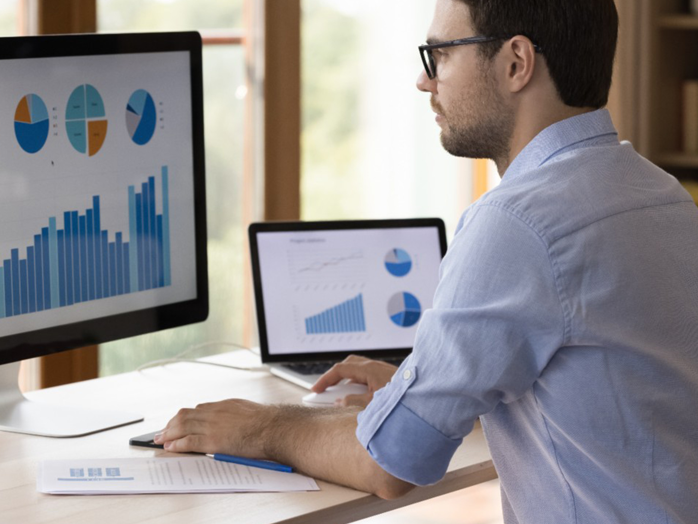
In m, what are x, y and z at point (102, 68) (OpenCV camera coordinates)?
(-0.33, -0.26, 3.68)

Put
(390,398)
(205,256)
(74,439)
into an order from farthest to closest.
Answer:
(205,256)
(74,439)
(390,398)

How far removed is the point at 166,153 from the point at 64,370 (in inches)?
96.0

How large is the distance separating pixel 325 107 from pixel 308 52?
0.73ft

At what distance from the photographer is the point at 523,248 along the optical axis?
8.91ft

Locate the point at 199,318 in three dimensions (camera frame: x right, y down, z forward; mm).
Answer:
(-220, 84, 4013)

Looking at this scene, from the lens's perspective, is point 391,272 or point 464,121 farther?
point 391,272

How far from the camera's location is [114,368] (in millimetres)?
6615

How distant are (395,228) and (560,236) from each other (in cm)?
170

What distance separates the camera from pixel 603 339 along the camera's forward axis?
272 cm

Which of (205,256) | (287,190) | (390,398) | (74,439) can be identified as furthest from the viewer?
(287,190)

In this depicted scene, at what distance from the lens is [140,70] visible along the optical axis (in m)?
3.81

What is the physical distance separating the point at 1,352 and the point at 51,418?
0.42ft

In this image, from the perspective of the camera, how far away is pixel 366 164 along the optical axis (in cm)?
804

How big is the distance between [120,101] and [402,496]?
0.99 m

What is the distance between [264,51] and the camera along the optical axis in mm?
7206

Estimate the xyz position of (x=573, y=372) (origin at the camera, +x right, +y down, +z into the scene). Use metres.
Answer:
(0.23, 0.11, 2.74)

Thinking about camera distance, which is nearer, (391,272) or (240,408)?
(240,408)

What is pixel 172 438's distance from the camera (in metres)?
3.23

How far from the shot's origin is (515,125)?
301cm

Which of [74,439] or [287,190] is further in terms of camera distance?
[287,190]

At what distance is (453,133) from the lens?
3.10 meters

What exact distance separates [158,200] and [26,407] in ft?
1.32
